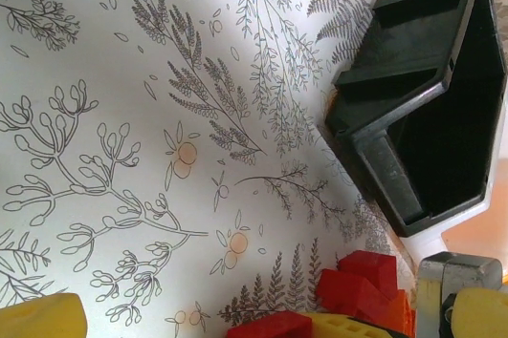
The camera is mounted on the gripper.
If someone wants to set a spoon beside the red lego at (376,266) on the same side as the gripper, which side, right or left, in the camera's view should they use?
a: right
b: left
b: left
In an upside-down mirrored copy of this picture, flipped only top to bottom, which half holds the red lego at (376,266): left or right?
a: right
b: left
a: right
Of the two upright gridlines in a rule-of-thirds overlay, which one, right or left, is closer to the black bin at (423,151)?
a: left
b: right
b: right
